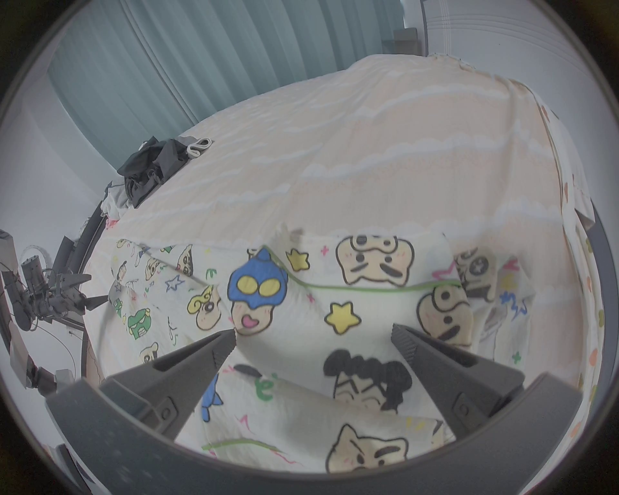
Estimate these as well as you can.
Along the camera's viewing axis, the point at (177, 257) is 7 in out.
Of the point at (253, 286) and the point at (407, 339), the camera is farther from the point at (253, 286).
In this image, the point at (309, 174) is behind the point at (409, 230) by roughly 2 in.
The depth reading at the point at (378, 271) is 4 in.
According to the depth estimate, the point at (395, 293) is 4 in from the camera.
